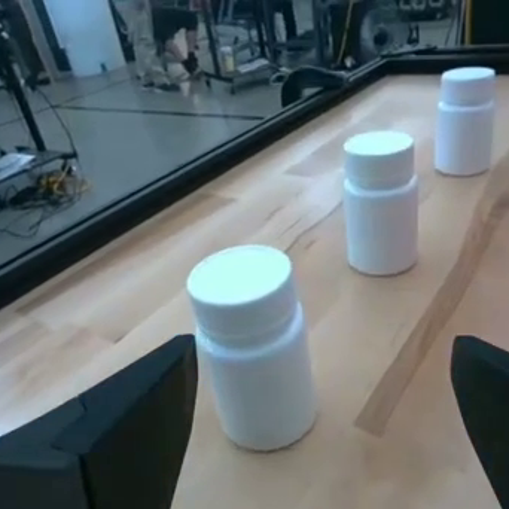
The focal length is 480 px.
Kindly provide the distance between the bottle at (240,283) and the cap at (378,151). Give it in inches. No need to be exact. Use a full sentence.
As the crow flies, the bottle at (240,283) to the cap at (378,151) is 5 inches.

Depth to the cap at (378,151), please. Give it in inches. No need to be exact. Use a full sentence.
Looking through the camera, the cap at (378,151) is about 9 inches away.

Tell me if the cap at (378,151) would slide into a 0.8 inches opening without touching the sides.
no

